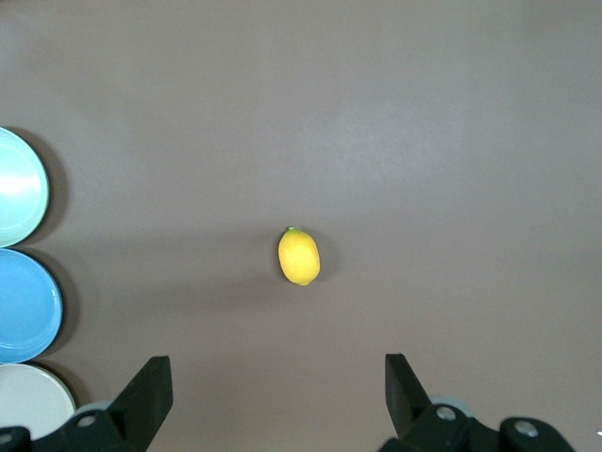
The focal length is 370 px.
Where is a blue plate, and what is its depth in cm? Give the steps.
Pixel: (30, 294)
Edge pixels: (31, 258), (31, 358)
Span in the image = 358 - 258 = 100 px
Real span ≈ 17.1 cm
Depth = focal length × real span / span in the image = 370 × 17.1 / 100 = 63.3 cm
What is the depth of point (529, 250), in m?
0.60
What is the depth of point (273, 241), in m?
0.61
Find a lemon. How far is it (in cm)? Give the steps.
Pixel: (297, 250)
Edge pixels: (299, 230), (299, 284)
Span in the image = 284 - 230 = 54 px
Real span ≈ 8.5 cm
Depth = focal length × real span / span in the image = 370 × 8.5 / 54 = 58.2 cm
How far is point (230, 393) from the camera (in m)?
0.64
